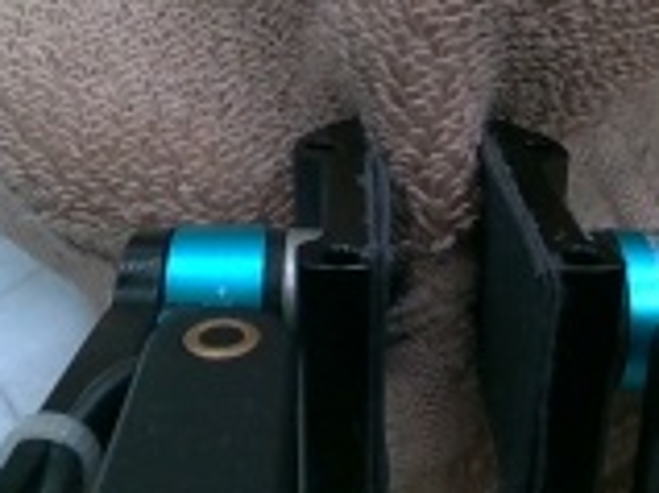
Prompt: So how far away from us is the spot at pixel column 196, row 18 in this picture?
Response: 0.103 m.

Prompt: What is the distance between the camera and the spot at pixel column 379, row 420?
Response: 0.082 m.

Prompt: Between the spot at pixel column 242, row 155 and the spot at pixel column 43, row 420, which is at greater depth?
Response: The spot at pixel column 242, row 155.

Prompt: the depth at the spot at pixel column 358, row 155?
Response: 0.093 m.

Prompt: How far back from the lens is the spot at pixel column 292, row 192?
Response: 0.100 m.

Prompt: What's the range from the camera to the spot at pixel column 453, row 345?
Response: 0.096 m.

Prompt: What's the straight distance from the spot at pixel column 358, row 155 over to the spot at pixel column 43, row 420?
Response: 0.041 m.

